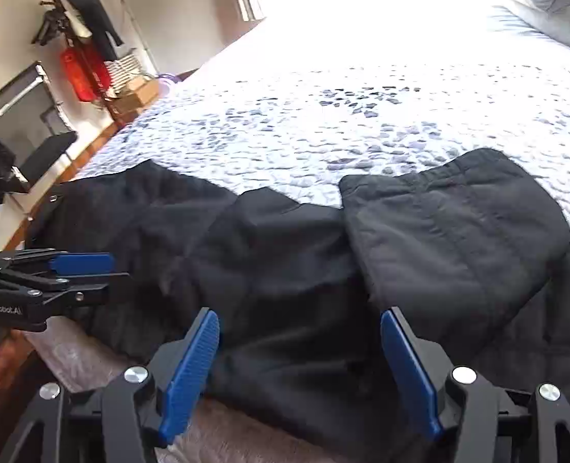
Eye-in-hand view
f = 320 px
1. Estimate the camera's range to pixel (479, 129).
about 33.4 cm
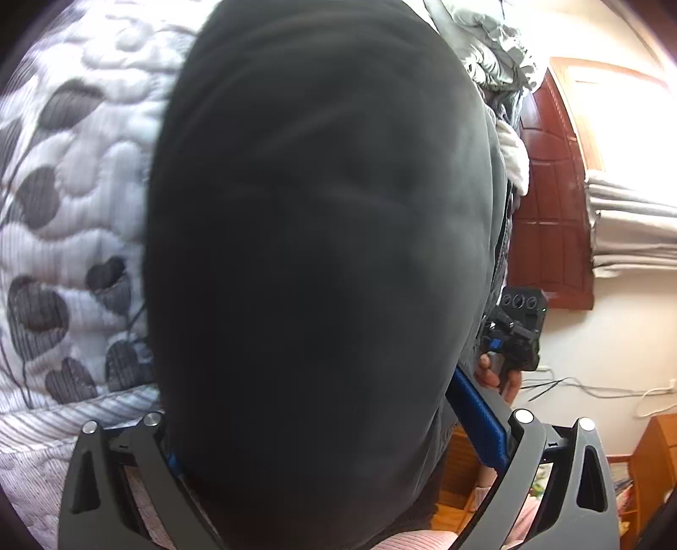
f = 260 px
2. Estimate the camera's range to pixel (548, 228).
about 101.4 cm
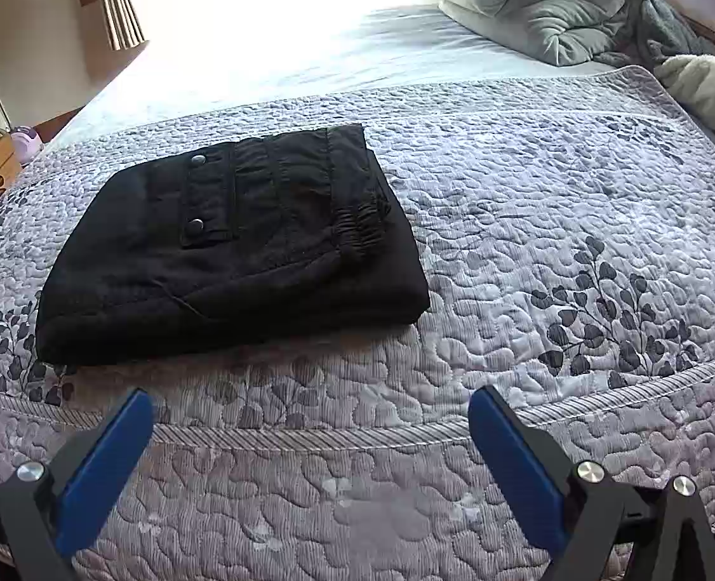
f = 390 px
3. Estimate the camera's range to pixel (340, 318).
about 28.8 cm
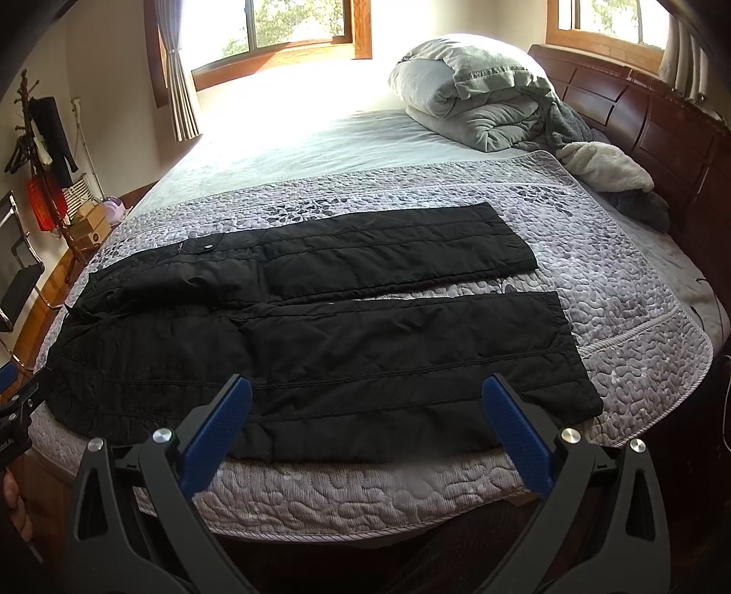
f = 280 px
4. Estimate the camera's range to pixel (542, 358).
about 29.3 cm
